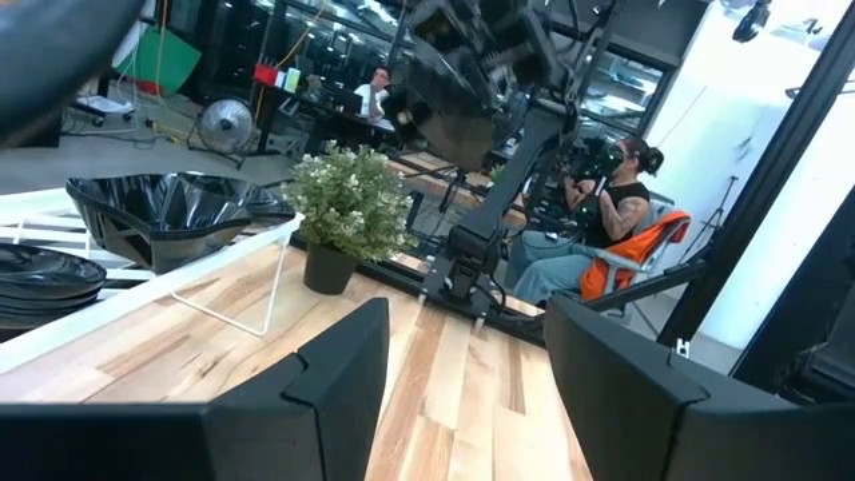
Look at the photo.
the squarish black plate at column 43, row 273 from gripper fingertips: 23.2 cm
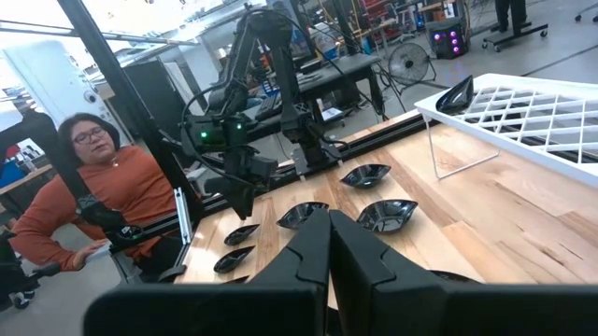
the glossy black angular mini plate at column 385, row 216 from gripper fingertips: 43.4 cm
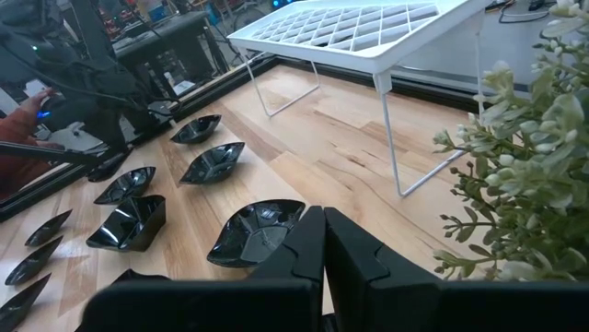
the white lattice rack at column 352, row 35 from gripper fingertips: 23.8 cm
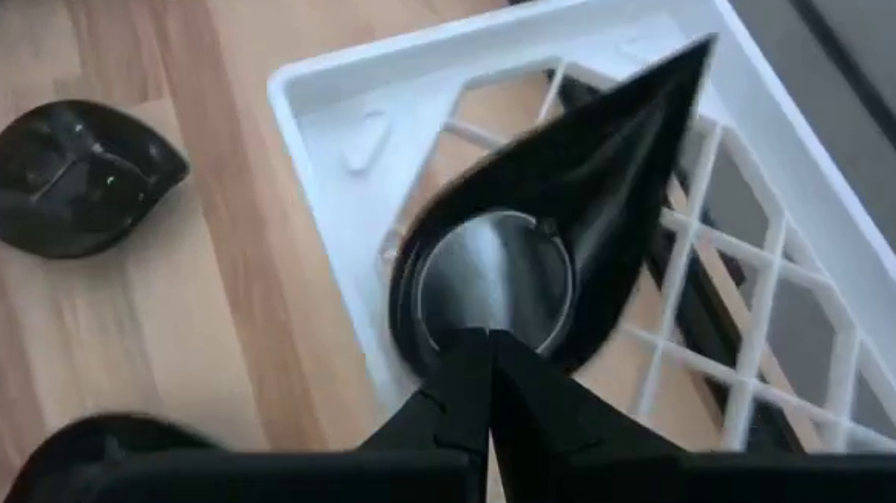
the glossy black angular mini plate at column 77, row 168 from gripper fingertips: 25.5 cm
